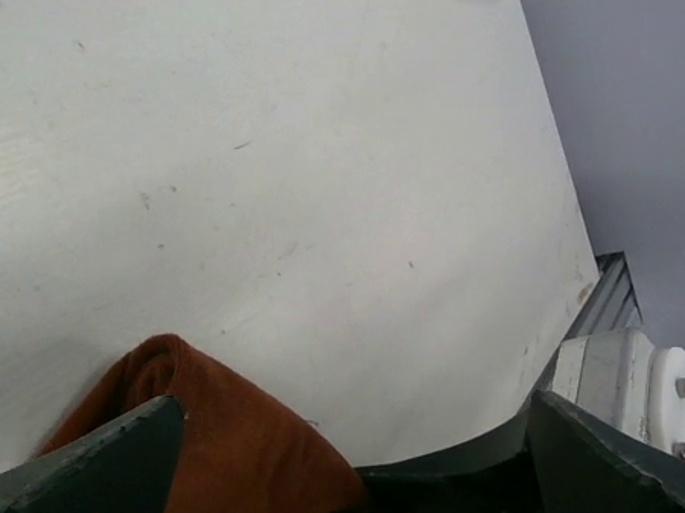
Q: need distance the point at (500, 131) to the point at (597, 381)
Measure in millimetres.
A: 398
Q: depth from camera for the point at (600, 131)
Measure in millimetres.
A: 641
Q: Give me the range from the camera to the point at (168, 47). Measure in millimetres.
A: 284
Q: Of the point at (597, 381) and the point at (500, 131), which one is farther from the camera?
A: point at (500, 131)
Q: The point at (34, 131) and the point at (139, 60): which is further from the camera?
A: point at (139, 60)
